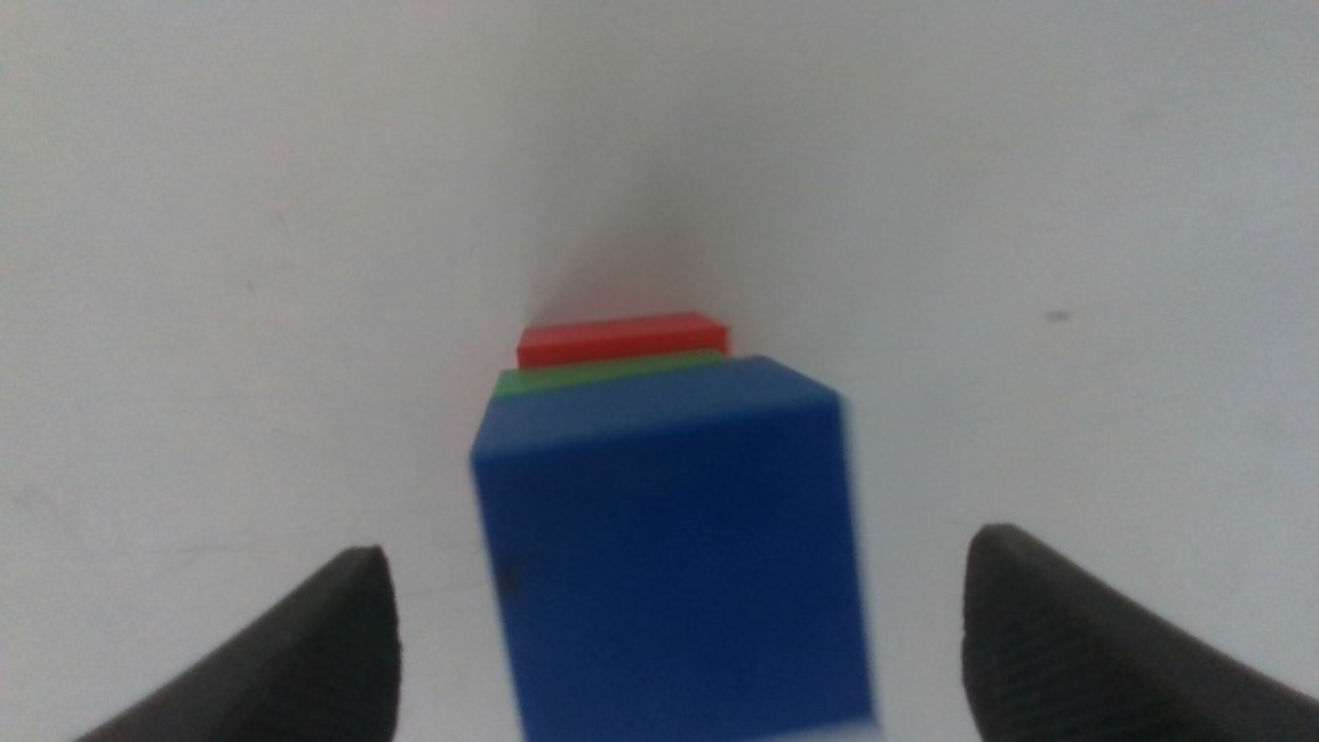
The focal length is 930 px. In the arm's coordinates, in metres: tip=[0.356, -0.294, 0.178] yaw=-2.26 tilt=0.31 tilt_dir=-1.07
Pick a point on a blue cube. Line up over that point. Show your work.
Blue cube: at (670, 545)
Going straight down, the gripper lands at: (661, 518)
Offset right in the picture ≈ 0.002 m
Offset up in the picture ≈ -0.005 m
Picture right, in the arm's axes = (cos(yaw), sin(yaw)) = (cos(-2.26), sin(-2.26)) = (-0.636, -0.772)
Picture up, in the arm's axes = (-sin(yaw), cos(yaw)) = (0.772, -0.636)
Move = offset right · picture right + offset up · picture up = 0.002 · (-0.636, -0.772) + (-0.005) · (0.772, -0.636) = (-0.005, 0.002) m
Goal = tip + move = (0.356, -0.294) + (-0.005, 0.002) = (0.351, -0.292) m
Length of the move = √((-0.005)² + 0.002²) = 0.005 m
Lined up before moving (within 0.02 m)? 0.005 < 0.02, so yes
